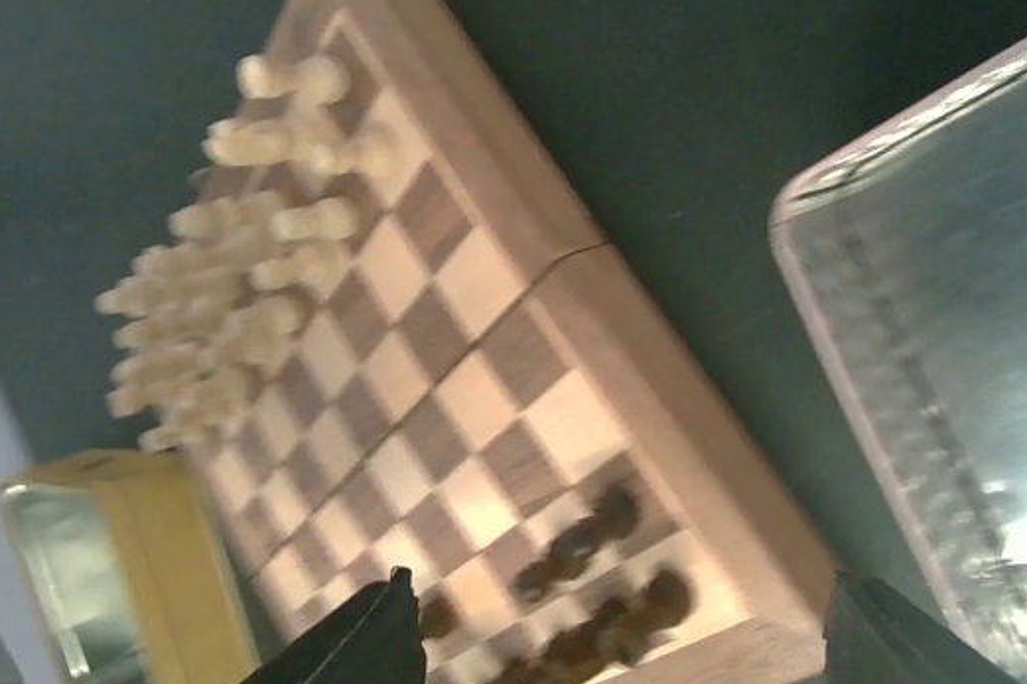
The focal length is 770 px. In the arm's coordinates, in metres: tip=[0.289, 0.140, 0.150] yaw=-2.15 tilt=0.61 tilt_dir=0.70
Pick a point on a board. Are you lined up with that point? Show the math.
Board: pixel (487, 369)
Spot straight below the gripper: (910, 354)
Gap right in the picture ≈ -0.132 m
Gap up in the picture ≈ -0.021 m
Picture right, in the arm's axes = (cos(yaw), sin(yaw)) = (cos(-2.15), sin(-2.15)) = (-0.547, -0.837)
Picture up, in the arm's axes = (-sin(yaw), cos(yaw)) = (0.837, -0.547)
Move = gap right · picture right + gap up · picture up = -0.132 · (-0.547, -0.837) + (-0.021) · (0.837, -0.547) = (0.055, 0.122) m
New position = tip + move = (0.289, 0.140) + (0.055, 0.122) = (0.344, 0.262) m
Distance to move = √(0.055² + 0.122²) = 0.134 m
Lined up (within 0.02 m)? 0.134 ≥ 0.02, so no
